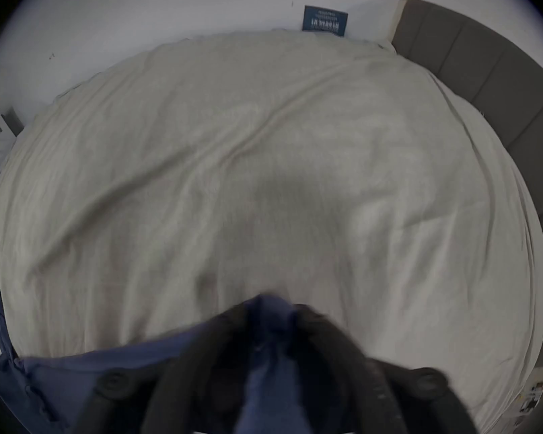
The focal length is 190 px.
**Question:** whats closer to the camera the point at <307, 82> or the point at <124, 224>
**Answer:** point at <124, 224>

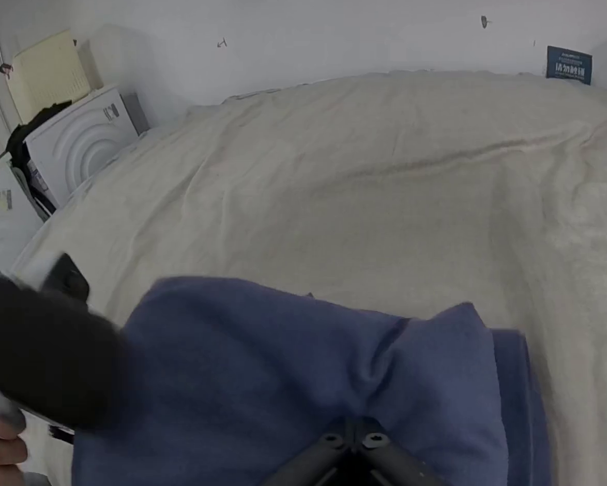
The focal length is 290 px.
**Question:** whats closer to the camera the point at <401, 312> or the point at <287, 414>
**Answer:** point at <287, 414>

